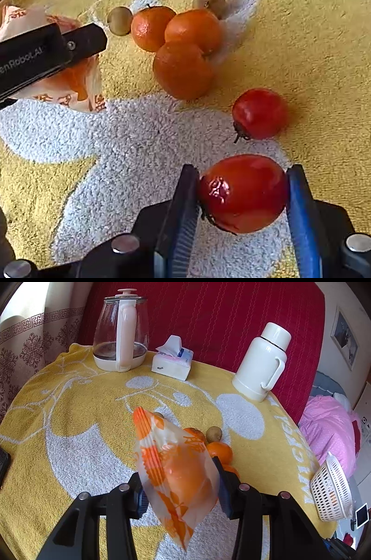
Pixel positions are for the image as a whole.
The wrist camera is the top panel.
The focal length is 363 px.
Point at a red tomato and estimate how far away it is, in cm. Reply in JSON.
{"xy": [244, 193], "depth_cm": 11.2}
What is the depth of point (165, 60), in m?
0.223
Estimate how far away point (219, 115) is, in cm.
22.4
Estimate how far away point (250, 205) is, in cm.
11.2
